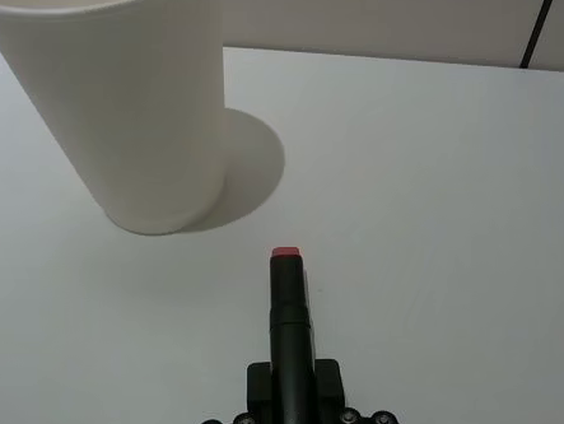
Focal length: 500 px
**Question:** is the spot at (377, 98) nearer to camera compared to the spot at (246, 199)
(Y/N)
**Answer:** N

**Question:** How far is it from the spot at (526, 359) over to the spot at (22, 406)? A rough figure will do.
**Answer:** about 19 cm

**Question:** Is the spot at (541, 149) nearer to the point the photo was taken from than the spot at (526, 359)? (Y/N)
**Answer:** N

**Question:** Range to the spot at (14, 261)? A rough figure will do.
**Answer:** about 22 cm

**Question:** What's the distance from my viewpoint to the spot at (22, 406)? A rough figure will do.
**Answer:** about 18 cm

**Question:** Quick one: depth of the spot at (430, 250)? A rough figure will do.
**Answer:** about 22 cm

